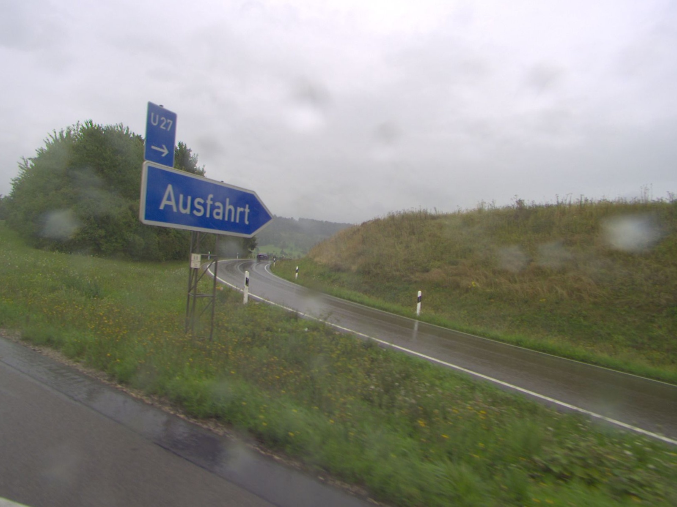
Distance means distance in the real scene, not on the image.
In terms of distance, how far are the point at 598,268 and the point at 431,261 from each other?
940cm

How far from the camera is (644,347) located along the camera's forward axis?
13.5m

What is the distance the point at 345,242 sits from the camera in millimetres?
42894

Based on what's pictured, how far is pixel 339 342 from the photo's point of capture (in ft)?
28.1

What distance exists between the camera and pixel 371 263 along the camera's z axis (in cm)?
2999

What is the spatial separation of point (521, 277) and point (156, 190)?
17481 millimetres

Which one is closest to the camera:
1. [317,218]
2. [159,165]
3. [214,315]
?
[159,165]

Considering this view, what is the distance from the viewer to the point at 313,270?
131 feet

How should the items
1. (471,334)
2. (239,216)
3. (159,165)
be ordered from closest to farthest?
1. (159,165)
2. (239,216)
3. (471,334)

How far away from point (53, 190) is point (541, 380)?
41.0 meters

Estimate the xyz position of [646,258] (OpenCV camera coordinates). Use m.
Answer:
(12.29, 0.21, 17.36)

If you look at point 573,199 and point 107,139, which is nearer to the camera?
point 107,139

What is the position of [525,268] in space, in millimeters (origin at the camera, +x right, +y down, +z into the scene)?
(8740, 662, 20029)

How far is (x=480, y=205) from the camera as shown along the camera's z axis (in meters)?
30.8

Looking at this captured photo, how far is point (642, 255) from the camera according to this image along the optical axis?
1765 cm

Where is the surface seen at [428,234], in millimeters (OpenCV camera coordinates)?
(6548, -1321, 30827)

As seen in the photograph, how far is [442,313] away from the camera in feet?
55.6

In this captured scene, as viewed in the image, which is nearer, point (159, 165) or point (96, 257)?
point (96, 257)

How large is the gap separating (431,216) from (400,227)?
2798 millimetres

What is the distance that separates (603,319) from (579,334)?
3.72 ft

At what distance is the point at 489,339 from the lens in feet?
46.2

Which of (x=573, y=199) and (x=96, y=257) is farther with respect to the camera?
(x=573, y=199)

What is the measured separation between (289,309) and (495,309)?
393 inches
